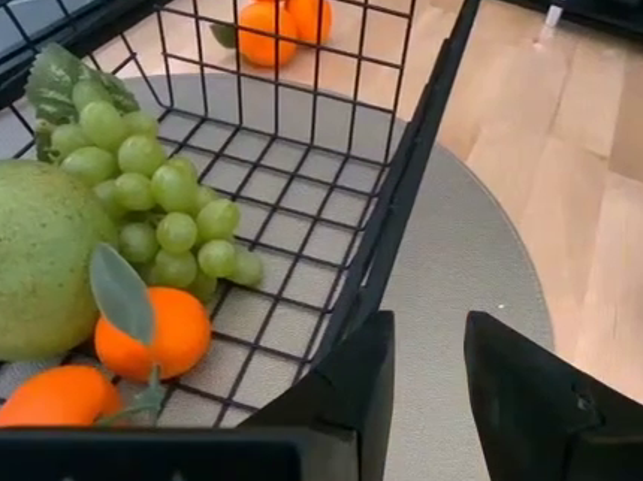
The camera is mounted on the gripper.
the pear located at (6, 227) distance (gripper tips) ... 16.3 centimetres
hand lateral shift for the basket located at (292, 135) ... Left: 7.9 centimetres
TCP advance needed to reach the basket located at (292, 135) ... 27.1 centimetres
